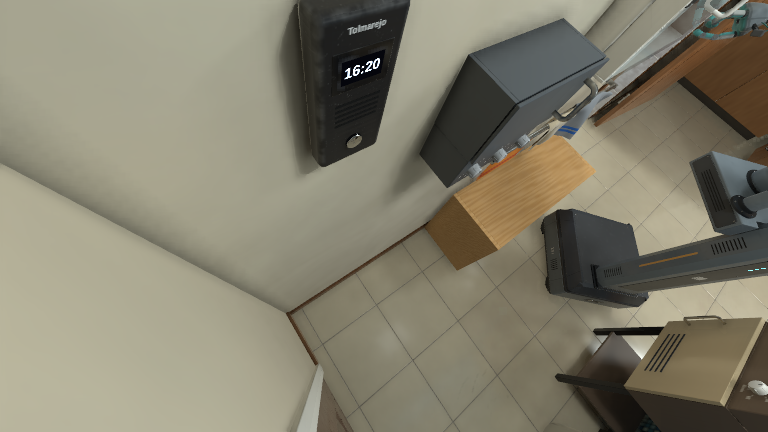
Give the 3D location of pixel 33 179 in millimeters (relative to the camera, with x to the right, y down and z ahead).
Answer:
(-242, -25, 192)

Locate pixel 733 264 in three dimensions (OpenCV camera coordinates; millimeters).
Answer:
(1284, 178, 1022)

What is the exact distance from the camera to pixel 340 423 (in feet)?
3.52

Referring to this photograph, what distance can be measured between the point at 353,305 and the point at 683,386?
4.392 ft

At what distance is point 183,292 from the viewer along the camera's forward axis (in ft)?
1.07

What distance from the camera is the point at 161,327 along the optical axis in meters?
0.24

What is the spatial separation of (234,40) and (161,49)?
0.146 ft

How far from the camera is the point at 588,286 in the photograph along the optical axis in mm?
1509

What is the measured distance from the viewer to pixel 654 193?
2.25 m

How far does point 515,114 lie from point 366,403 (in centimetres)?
142.8

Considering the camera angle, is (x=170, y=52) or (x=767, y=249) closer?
(x=170, y=52)

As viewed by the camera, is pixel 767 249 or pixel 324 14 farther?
pixel 767 249

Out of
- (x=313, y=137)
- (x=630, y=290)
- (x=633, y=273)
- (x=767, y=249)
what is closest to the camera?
(x=313, y=137)

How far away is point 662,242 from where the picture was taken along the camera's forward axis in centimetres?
206.3

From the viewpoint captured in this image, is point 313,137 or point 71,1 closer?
point 71,1

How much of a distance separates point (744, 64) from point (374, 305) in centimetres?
398.2

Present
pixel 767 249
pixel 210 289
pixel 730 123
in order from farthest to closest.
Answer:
pixel 730 123 > pixel 767 249 > pixel 210 289

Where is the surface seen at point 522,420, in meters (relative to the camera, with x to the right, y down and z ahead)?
(0.709, 1.047, 1.424)

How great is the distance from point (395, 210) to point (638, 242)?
212.7cm

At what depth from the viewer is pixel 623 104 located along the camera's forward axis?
220.0 cm

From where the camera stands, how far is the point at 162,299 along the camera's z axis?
27.0 cm

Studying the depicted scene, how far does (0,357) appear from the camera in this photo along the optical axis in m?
0.11

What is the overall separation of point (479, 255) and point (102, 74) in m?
1.40
